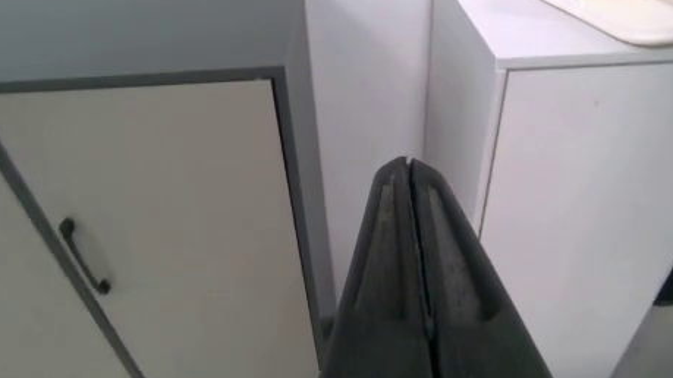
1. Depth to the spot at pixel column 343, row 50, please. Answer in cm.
65.0 cm
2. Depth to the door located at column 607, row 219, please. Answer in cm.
46.5 cm
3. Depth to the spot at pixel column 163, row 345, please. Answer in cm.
58.7 cm
